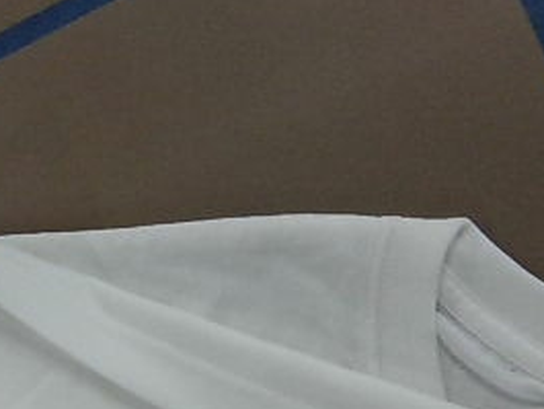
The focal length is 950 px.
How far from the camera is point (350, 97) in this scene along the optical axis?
13.55 inches

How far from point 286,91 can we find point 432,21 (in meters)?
0.056

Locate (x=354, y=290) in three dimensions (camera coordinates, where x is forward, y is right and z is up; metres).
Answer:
(0.332, 0.028, -0.030)

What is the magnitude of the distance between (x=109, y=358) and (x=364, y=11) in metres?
0.156

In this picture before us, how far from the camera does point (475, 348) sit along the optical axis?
12.72 inches

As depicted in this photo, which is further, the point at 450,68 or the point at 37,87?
the point at 37,87

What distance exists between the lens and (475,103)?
13.22 inches

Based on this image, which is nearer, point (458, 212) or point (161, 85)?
point (458, 212)

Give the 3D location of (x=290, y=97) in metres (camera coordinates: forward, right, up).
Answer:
(0.348, 0.006, 0.039)

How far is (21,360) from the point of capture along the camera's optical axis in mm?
353

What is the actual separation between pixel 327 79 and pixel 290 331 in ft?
0.300

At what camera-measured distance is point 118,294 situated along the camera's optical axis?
1.147 feet

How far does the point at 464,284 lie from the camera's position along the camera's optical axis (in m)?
0.324

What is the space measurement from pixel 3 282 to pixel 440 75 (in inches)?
7.05

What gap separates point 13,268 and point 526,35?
0.204 metres

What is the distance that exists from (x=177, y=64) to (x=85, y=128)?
0.043 m

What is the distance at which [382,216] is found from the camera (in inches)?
13.13

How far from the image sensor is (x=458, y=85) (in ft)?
1.106

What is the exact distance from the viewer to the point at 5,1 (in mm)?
373

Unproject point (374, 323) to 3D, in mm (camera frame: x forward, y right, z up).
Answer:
(329, 35, -41)
